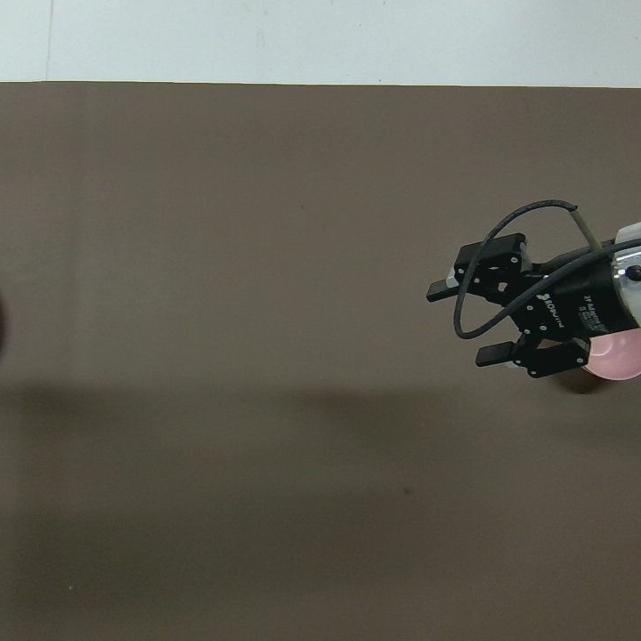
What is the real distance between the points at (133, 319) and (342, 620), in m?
0.51
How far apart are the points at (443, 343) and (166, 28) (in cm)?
63.9
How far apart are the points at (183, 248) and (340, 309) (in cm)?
24.6
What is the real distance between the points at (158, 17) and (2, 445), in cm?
67.8
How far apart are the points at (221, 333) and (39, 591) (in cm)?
42.2
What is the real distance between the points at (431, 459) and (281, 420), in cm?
21.7
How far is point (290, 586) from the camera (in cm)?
82.7
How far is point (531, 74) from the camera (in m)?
0.94
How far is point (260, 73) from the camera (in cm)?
93.3
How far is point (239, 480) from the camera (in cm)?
85.0
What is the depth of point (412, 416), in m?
0.86
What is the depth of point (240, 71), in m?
0.94
